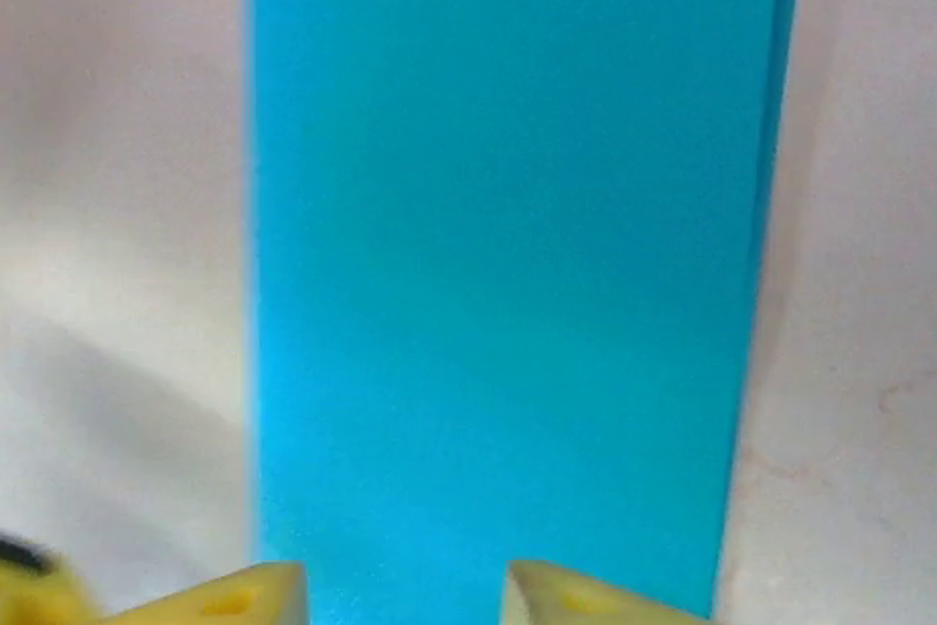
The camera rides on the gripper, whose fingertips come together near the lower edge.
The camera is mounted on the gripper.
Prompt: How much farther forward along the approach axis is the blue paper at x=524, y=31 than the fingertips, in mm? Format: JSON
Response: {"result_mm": 68}

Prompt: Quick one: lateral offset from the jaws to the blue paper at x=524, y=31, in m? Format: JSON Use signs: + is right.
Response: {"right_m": 0.019}

